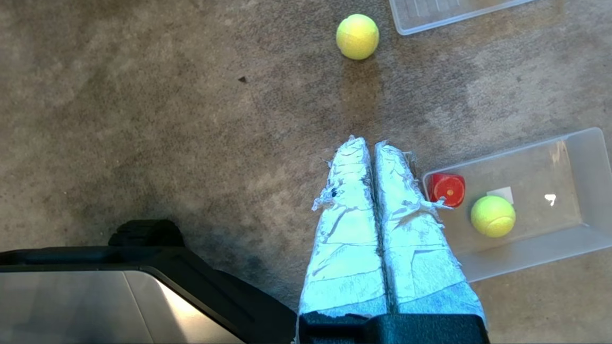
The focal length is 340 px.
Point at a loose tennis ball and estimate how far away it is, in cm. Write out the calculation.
Location: (358, 35)
Edges: (357, 14), (357, 60)
Size in the image = 60 - 14 = 46 px
Physical size ~ 6.6 cm
Distance from the camera = focal length * physical size / size in the image = 340 * 6.6 / 46 = 48.8 cm
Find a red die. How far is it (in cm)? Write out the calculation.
Location: (447, 188)
Edges: (427, 187), (465, 191)
Size in the image = sqrt((465 - 427)**2 + (191 - 187)**2) = 38 px
Physical size ~ 5.8 cm
Distance from the camera = focal length * physical size / size in the image = 340 * 5.8 / 38 = 51.9 cm
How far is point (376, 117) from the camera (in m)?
0.57
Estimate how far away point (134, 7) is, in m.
0.57
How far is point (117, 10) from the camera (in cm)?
57.4
